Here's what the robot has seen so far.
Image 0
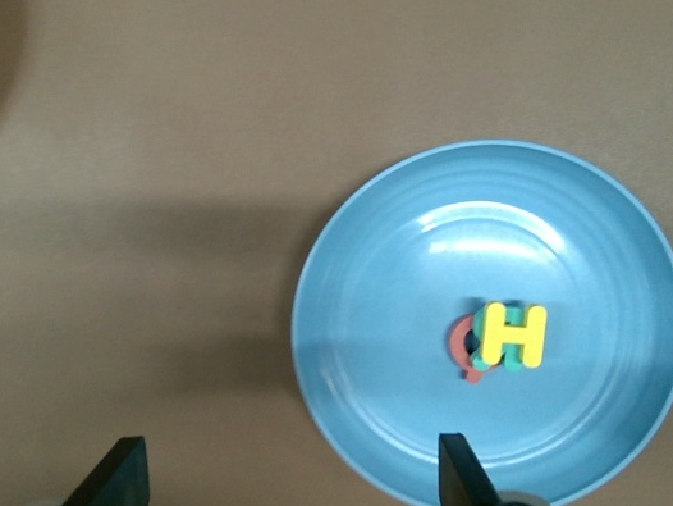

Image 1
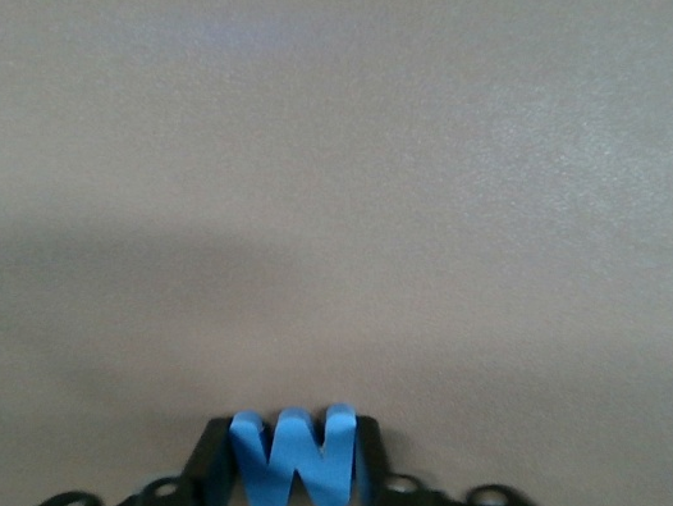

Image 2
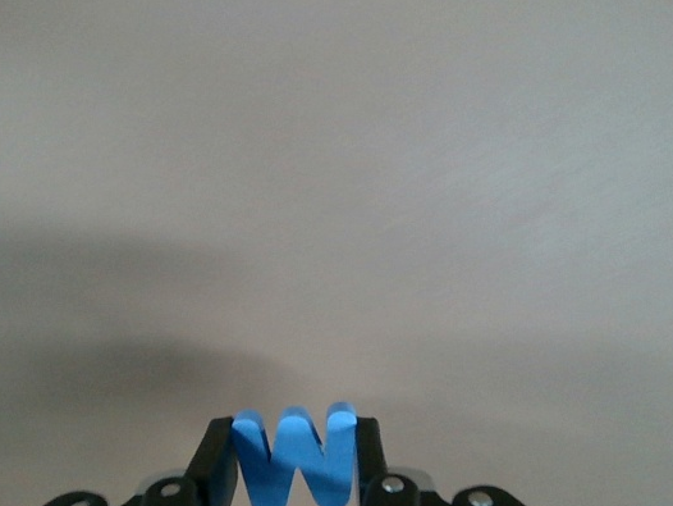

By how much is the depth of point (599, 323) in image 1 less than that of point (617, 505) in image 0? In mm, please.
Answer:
126 mm.
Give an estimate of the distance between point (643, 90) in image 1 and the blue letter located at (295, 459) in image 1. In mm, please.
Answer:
Roughly 151 mm.
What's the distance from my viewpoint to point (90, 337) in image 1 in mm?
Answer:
Roughly 154 mm.
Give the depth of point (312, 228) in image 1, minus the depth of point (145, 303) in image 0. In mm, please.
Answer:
-140 mm.
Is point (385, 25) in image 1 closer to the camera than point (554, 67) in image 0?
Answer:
Yes.
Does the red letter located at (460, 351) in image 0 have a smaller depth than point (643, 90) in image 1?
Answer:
No.
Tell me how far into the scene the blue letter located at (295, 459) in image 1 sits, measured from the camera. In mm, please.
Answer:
Roughly 147 mm.
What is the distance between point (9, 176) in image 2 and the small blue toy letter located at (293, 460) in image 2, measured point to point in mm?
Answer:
Roughly 215 mm.
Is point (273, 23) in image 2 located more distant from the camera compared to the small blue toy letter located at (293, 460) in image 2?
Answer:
Yes.
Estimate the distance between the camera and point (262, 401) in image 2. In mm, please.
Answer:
Roughly 268 mm.
